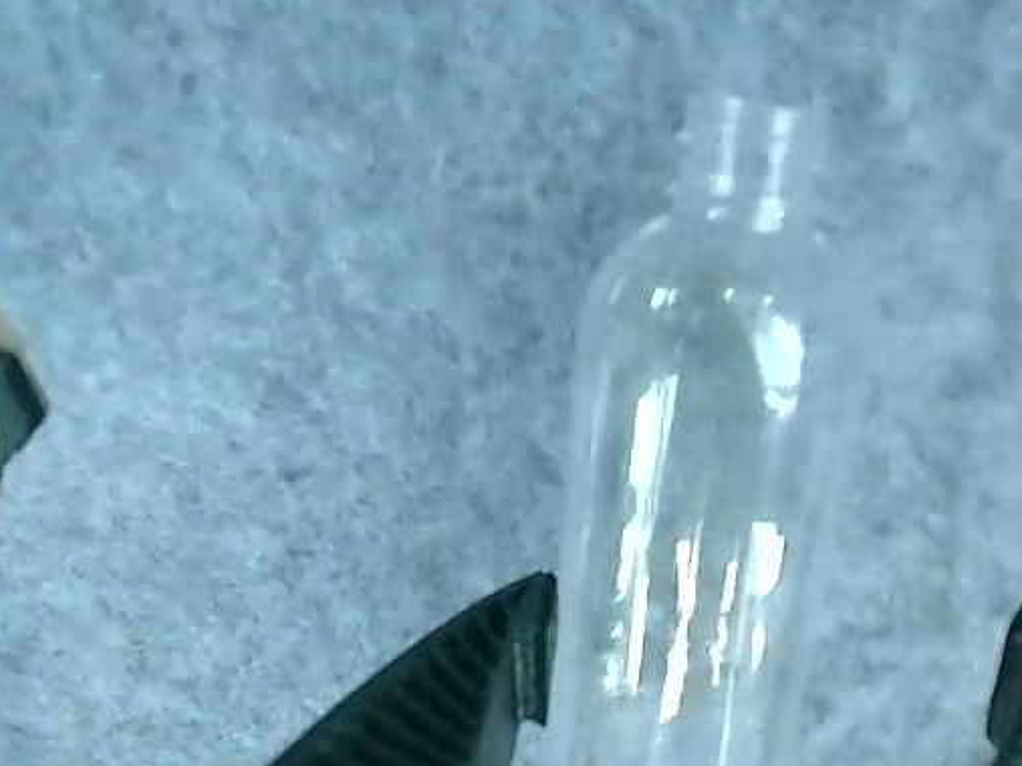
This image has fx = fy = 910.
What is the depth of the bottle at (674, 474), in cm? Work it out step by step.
Real span ≈ 4.6 cm
Edge pixels: (569, 466), (832, 487)
Span in pixels = sqrt((832 - 569)^2 + (487 - 466)^2) = 264 px
Depth = focal length * real span / span in pixels = 910 * 4.6 / 264 = 15.9 cm
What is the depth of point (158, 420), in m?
0.155
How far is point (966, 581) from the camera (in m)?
0.166
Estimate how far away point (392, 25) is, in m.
0.132
